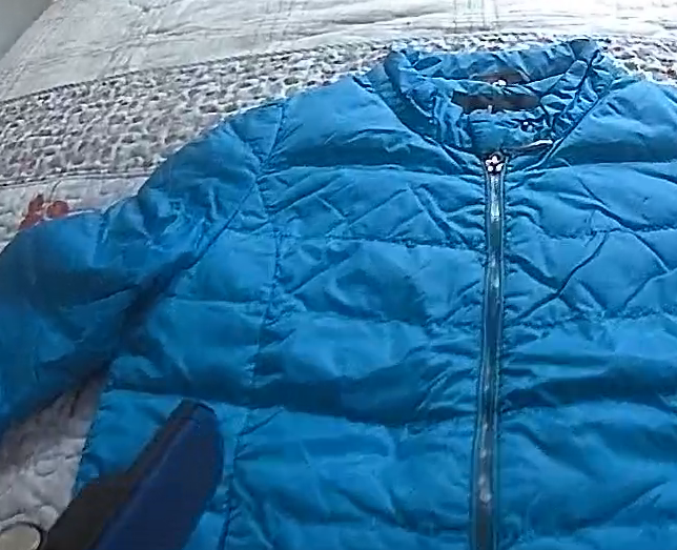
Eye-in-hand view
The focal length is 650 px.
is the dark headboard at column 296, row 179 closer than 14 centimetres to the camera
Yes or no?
I don't see a dark headboard.

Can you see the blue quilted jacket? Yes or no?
Yes.

